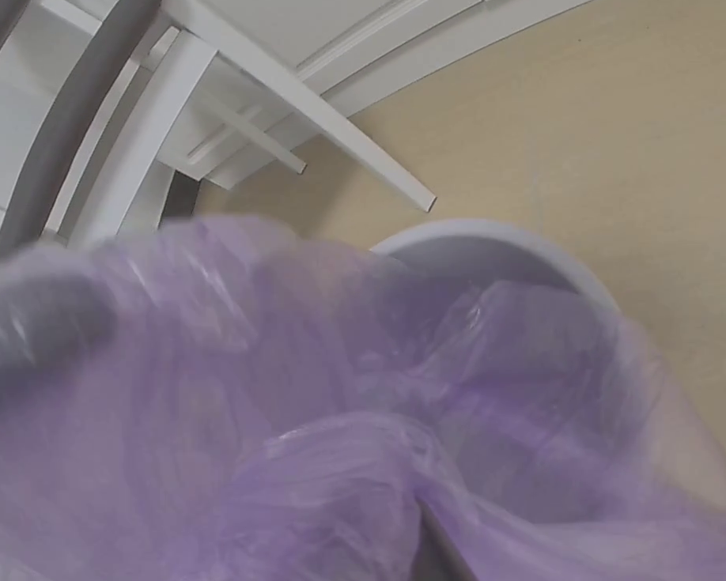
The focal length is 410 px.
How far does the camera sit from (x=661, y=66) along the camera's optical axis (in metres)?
0.39

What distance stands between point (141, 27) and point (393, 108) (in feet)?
1.67

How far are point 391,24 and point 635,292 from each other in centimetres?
51.7

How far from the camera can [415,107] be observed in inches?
26.27

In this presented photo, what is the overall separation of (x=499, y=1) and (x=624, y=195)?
1.174 ft

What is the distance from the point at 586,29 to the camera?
0.48m

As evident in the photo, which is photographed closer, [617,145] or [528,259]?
[528,259]

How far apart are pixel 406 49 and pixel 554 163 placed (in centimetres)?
33.3

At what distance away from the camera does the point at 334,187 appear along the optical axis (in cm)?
74.8

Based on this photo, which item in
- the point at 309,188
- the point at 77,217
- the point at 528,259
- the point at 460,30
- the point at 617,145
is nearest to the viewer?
the point at 528,259

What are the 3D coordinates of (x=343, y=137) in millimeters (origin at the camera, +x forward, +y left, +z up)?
(450, 22, 174)

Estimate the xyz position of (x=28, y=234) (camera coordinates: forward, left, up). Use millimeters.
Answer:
(275, 272, 45)

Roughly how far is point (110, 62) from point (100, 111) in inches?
1.97

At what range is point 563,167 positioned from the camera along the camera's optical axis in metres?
0.45

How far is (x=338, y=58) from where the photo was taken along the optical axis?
63.6 cm

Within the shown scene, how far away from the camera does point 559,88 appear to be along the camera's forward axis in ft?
1.59

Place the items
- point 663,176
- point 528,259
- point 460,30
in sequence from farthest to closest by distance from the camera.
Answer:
1. point 460,30
2. point 663,176
3. point 528,259

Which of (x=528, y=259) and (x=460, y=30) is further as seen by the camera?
(x=460, y=30)

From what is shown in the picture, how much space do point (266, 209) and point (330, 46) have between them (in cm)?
38.7

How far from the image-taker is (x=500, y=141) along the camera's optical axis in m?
0.53

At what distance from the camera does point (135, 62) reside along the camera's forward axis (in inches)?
11.97

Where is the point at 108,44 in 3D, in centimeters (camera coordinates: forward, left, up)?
(26.6, 20.4, 19.5)
